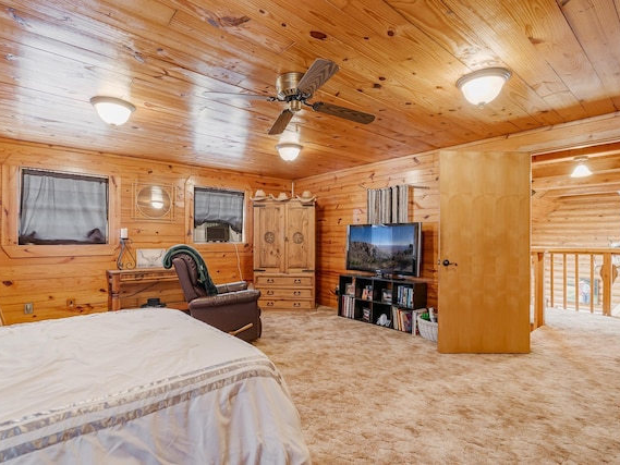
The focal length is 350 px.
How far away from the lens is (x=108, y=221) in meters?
4.53

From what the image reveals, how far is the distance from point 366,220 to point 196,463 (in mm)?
4416

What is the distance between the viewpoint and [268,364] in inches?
55.2

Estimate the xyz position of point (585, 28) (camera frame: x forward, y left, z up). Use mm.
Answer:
(1880, -1455, 1078)

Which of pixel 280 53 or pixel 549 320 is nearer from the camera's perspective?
pixel 280 53

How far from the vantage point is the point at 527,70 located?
232 cm

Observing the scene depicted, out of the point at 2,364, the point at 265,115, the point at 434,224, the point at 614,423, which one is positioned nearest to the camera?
the point at 2,364

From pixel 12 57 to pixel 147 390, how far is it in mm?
2278

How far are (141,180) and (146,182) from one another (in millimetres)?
76

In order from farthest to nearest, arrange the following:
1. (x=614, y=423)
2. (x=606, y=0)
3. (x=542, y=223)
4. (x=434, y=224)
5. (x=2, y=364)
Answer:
(x=542, y=223)
(x=434, y=224)
(x=614, y=423)
(x=606, y=0)
(x=2, y=364)

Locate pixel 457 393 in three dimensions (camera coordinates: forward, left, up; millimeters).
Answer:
(2588, -1078, -1185)

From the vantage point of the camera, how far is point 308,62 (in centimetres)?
219

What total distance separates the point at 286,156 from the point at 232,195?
78.6 inches

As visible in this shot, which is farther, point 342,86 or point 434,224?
point 434,224

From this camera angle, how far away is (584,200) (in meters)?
7.34

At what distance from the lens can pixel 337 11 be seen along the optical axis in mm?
1707

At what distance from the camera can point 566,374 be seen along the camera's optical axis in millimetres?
2989

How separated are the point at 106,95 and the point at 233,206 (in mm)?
3200

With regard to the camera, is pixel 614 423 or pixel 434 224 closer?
pixel 614 423

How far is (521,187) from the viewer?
350 cm

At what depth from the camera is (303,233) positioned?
5.61 m

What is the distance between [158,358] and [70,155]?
4.01 meters

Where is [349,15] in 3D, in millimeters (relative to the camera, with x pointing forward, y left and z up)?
(1744, -194, 1084)
